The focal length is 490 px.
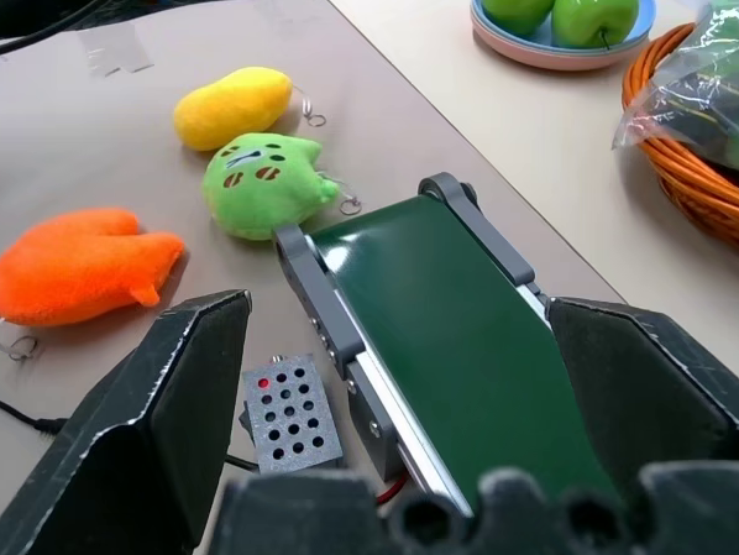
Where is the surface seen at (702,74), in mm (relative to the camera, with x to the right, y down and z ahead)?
(211, -129, 308)

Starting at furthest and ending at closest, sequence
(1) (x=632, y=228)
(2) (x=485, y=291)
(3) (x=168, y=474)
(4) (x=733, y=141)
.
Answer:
(1) (x=632, y=228), (4) (x=733, y=141), (2) (x=485, y=291), (3) (x=168, y=474)

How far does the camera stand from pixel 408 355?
23.4 cm

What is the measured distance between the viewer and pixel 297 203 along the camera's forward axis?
33.0 cm

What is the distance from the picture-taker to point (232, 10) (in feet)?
1.873

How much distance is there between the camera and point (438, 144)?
0.423 metres

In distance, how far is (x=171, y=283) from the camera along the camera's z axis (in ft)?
1.041

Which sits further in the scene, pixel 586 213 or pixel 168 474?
pixel 586 213

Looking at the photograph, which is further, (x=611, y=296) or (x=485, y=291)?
(x=611, y=296)

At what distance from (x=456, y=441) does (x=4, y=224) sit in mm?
355

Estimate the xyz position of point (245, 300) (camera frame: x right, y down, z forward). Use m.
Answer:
(-0.024, 0.005, 0.094)

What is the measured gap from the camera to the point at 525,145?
1.387 ft

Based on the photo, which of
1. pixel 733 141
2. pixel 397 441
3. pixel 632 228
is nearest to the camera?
pixel 397 441

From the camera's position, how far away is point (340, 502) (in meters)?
0.047

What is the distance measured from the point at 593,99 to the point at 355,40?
0.258 m

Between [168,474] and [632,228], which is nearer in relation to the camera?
[168,474]

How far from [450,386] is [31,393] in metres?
0.234

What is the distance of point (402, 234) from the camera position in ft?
0.941

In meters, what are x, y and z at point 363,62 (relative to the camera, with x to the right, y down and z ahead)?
(-0.006, -0.224, 0.508)

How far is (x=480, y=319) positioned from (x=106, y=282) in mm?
211

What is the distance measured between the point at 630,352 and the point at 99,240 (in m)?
0.301

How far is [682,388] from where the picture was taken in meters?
0.063

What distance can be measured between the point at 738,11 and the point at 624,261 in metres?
0.162
